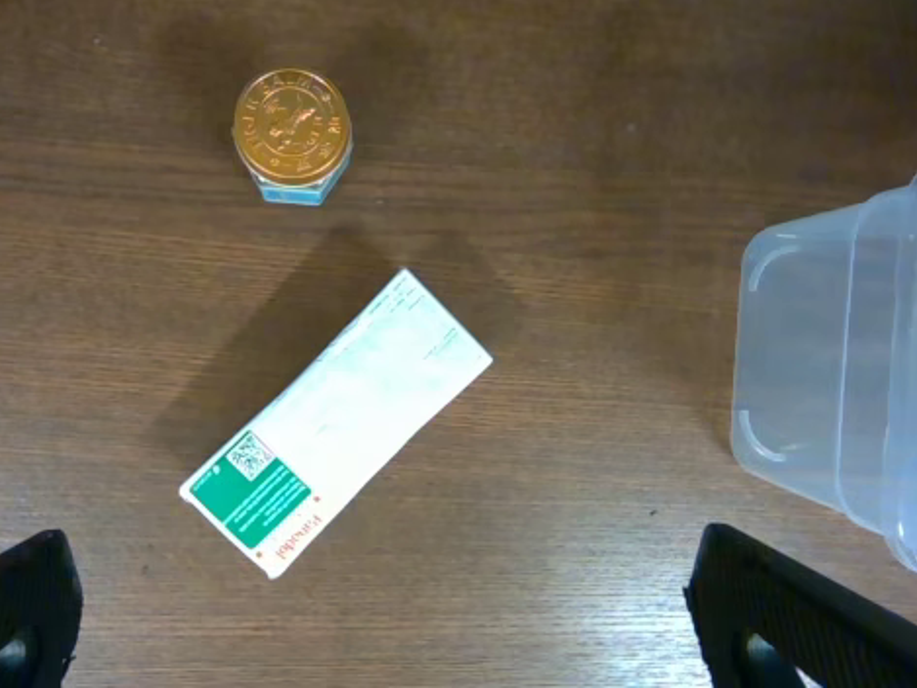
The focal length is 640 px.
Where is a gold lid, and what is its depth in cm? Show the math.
Position in the image: (292, 124)
Endpoints: (292, 69), (292, 184)
Size in the image = 184 - 69 = 115 px
Physical size ≈ 3.9 cm
Depth = focal length * physical size / size in the image = 640 * 3.9 / 115 = 21.7 cm
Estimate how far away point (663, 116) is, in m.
0.286
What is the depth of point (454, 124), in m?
0.275
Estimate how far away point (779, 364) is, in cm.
26.4
